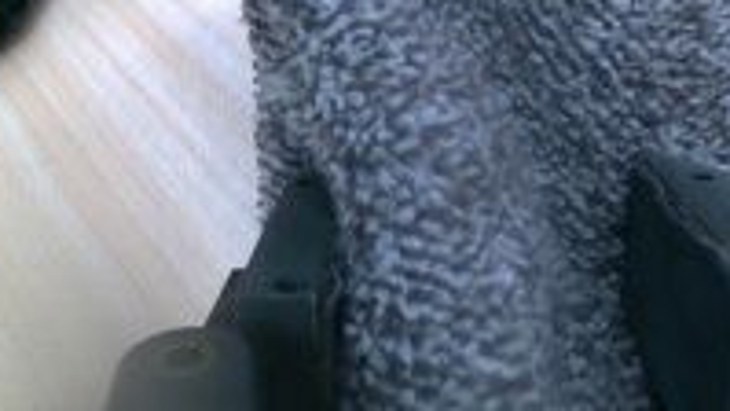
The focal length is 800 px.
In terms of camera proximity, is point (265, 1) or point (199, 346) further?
point (265, 1)

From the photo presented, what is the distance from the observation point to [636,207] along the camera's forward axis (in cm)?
9.4

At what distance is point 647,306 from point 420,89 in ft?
0.118

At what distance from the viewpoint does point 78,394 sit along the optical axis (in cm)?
12.2

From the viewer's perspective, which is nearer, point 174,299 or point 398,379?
point 398,379

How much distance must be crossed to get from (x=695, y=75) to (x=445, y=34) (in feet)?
0.124

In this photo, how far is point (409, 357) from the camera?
78 mm

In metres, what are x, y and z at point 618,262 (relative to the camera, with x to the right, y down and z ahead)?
(0.032, 0.007, 0.098)

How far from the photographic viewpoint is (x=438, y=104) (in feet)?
0.293

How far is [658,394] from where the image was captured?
9.0cm

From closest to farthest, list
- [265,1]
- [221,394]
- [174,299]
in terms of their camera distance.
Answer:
[221,394] → [265,1] → [174,299]

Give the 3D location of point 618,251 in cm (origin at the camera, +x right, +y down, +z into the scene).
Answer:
(3.2, 0.6, 9.9)

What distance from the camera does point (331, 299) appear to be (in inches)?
3.11

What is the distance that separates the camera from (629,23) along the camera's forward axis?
0.353 feet

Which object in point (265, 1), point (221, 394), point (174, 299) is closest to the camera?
point (221, 394)

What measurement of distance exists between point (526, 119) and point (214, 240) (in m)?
0.054

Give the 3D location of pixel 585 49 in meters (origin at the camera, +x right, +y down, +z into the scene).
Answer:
(0.030, -0.021, 0.105)

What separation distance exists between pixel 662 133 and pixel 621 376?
3.3 cm

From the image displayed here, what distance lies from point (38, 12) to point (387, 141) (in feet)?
0.319

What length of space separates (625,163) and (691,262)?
0.025 metres

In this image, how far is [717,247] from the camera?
0.074 meters

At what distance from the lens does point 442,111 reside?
0.089m

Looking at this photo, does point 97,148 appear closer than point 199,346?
No
